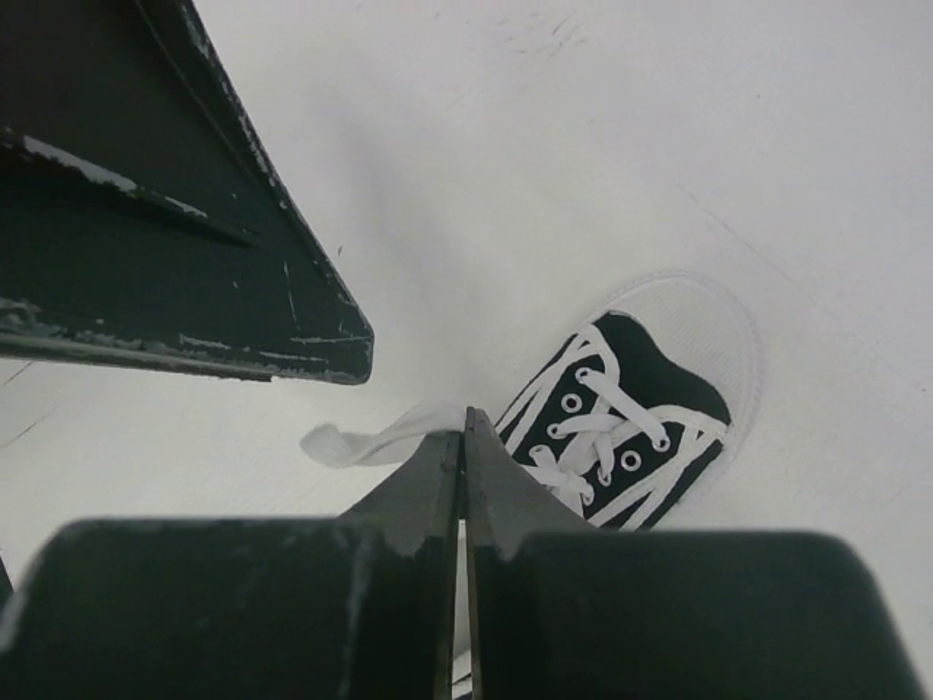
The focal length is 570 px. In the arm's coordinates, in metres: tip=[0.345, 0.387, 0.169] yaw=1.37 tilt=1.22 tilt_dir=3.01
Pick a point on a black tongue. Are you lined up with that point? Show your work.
Black tongue: pixel (652, 379)
Spot straight below the gripper: (521, 486)
Error right in the image ≈ 0.064 m
Error up in the image ≈ 0.041 m
Image right, in the arm's axes = (cos(yaw), sin(yaw)) = (cos(1.37), sin(1.37)) = (0.199, 0.980)
Image up, in the arm's axes = (-sin(yaw), cos(yaw)) = (-0.980, 0.199)
Move = error right × image right + error up × image up = 0.064 × (0.199, 0.980) + 0.041 × (-0.980, 0.199) = (-0.027, 0.071) m
New position = tip + move = (0.345, 0.387) + (-0.027, 0.071) = (0.318, 0.458) m
Length of the move = √((-0.027)² + 0.071²) = 0.076 m
Lined up (within 0.02 m)? 0.076 ≥ 0.02, so no
